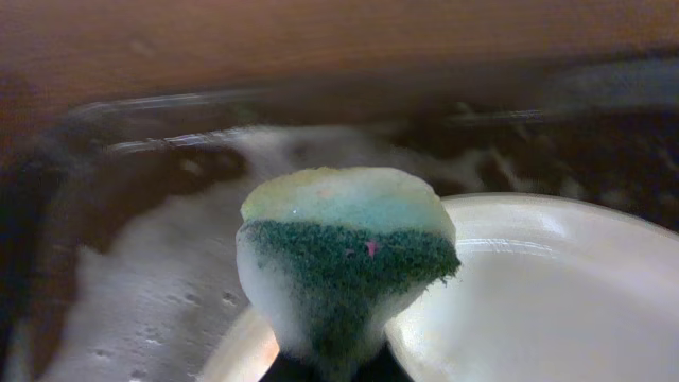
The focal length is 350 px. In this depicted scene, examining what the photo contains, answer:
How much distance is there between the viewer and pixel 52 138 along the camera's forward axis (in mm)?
139

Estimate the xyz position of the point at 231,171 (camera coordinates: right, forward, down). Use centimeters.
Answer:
(-4.1, 13.0, -0.8)

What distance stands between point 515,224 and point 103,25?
192mm

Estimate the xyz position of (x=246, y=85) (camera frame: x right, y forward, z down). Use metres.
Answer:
(-0.039, 0.141, -0.044)

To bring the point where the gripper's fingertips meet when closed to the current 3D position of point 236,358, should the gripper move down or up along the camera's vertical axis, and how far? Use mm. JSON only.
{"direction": "down", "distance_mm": 21}

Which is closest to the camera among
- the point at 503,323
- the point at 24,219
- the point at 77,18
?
the point at 503,323

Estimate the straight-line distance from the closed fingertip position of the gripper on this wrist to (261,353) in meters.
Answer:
0.035

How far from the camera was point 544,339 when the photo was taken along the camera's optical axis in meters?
0.104

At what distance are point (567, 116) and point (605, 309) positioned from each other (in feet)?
0.221

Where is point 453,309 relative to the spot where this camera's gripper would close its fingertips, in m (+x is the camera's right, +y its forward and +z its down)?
(0.036, 0.012, 0.003)

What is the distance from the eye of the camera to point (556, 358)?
103 millimetres

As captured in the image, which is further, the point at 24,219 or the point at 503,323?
the point at 24,219

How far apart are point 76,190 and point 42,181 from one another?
0.58 inches

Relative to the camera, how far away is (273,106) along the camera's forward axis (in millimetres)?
134

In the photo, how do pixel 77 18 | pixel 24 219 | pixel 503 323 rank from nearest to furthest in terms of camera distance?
pixel 503 323 → pixel 24 219 → pixel 77 18

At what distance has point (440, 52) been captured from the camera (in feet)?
0.458

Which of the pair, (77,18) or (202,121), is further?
(77,18)

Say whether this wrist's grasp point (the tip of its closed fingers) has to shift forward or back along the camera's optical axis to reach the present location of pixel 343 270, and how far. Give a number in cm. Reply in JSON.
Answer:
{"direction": "back", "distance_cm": 2.7}

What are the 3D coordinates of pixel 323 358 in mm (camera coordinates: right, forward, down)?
(-3, 62, 30)

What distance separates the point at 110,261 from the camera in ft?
0.407

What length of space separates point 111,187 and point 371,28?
12.2 cm

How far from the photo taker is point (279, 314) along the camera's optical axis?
0.229 ft

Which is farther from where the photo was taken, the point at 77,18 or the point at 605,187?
the point at 77,18

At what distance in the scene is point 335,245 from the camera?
0.070 metres

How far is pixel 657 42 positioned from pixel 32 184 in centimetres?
25.1

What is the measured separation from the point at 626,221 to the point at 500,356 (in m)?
0.062

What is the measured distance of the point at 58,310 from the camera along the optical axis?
12.1 cm
